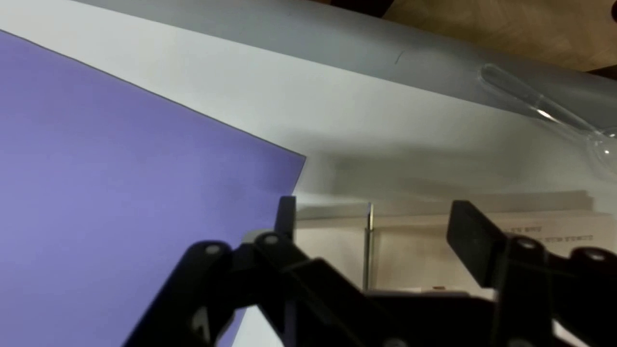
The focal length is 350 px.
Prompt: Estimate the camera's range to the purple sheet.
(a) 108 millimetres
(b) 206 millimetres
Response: b

